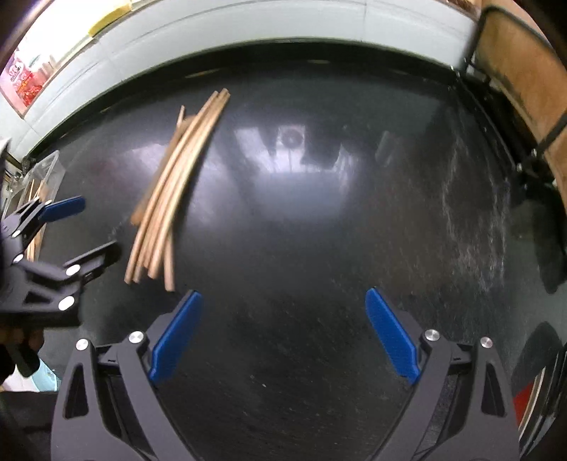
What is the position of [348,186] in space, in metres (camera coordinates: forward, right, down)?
(0.189, 0.058, -0.042)

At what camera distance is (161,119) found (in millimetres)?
246

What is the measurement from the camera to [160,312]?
16.0cm

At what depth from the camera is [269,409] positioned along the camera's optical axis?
0.425ft

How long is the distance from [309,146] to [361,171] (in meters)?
0.057

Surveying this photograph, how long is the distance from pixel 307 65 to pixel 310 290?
32.9 cm

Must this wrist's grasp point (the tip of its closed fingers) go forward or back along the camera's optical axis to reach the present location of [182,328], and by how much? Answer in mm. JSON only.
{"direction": "back", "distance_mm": 40}

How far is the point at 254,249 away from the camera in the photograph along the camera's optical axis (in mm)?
175

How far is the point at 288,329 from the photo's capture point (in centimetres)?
15.2

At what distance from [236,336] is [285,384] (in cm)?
5.4

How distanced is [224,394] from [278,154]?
0.739ft

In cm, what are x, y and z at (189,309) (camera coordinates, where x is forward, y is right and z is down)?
(10.0, -5.0, 4.0)

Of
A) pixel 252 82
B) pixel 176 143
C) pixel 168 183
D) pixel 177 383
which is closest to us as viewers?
pixel 177 383

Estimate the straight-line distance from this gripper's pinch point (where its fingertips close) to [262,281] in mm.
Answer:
41

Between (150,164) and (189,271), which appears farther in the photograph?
(150,164)

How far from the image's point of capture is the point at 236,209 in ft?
0.615

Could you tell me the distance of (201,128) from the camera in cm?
21.4

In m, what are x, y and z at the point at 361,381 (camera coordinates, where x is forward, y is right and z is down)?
(0.134, 0.060, 0.117)

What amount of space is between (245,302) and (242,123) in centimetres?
19.3

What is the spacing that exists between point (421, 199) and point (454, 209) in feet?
0.152

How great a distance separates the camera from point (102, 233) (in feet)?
0.624

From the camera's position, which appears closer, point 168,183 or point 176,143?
point 168,183

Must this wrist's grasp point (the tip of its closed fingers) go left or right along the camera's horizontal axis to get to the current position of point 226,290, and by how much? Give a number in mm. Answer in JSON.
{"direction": "left", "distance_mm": 47}

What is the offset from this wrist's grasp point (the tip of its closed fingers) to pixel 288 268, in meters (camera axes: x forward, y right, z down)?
(0.039, 0.002, -0.009)

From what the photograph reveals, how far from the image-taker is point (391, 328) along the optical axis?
0.273ft

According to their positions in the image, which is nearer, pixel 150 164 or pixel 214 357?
pixel 214 357

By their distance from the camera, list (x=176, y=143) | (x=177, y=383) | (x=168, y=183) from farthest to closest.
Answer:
1. (x=176, y=143)
2. (x=168, y=183)
3. (x=177, y=383)
